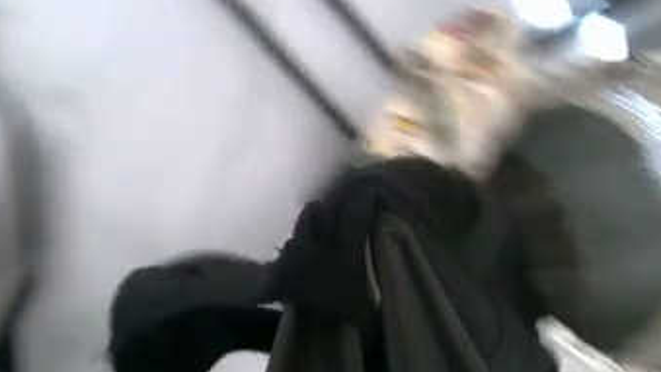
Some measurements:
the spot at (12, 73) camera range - 31.8 inches.
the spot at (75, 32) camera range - 33.7 inches.
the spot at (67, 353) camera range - 30.2 inches.
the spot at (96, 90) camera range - 33.5 inches.
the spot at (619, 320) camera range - 32.9 inches.
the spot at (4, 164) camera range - 21.7 inches.
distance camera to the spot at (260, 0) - 39.1 inches.
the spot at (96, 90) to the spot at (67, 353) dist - 13.8 inches.
